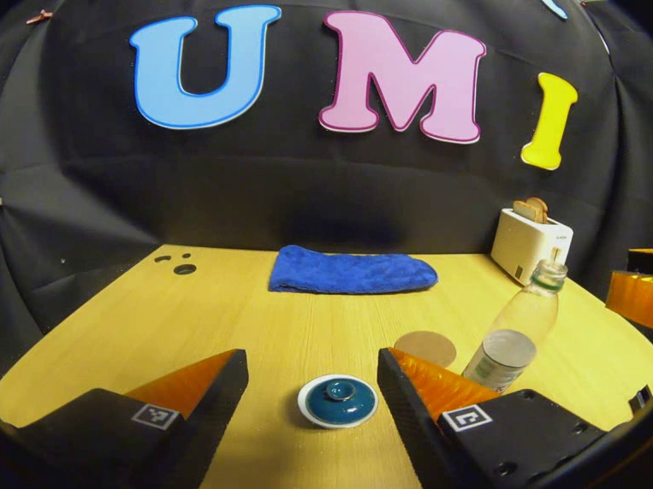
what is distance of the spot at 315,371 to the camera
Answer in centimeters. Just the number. 32.4
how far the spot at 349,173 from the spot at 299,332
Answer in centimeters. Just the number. 36.3
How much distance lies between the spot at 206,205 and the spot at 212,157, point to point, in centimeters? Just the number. 13.4
